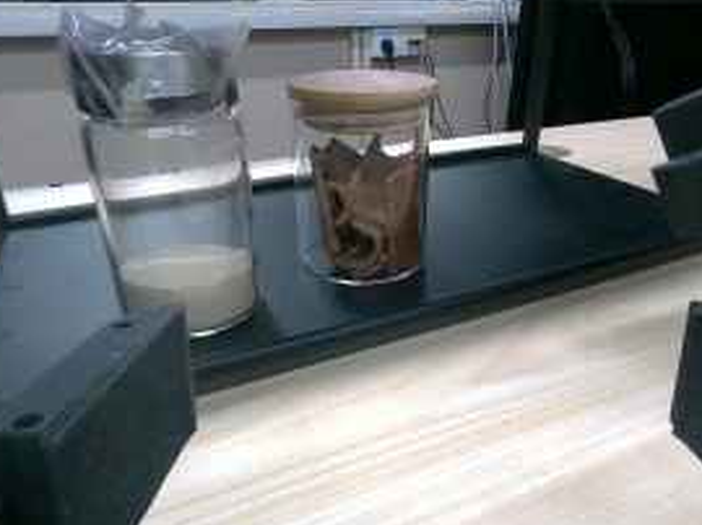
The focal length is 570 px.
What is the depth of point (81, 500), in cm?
6.7
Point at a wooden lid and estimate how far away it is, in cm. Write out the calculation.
Position in the image: (352, 89)
Endpoints: (289, 90), (435, 90)
Apparent size = 435 - 289 = 146 px
Physical size ≈ 6.2 cm
Distance = focal length · physical size / apparent size = 570 · 6.2 / 146 = 24.2 cm
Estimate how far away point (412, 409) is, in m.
0.20
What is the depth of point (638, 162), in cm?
50.7
